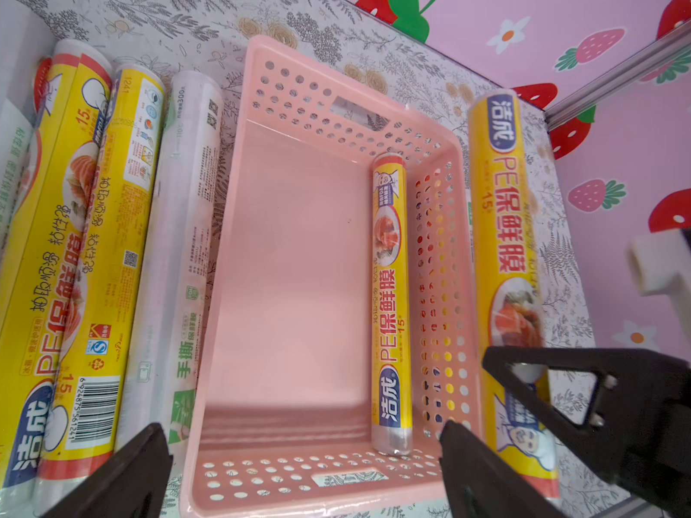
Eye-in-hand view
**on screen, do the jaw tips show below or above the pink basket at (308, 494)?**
Above.

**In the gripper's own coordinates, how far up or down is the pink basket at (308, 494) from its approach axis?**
Down 0.122 meters.

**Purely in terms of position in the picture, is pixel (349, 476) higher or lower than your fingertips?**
Lower.

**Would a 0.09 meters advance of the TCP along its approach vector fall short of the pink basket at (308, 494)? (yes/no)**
No.

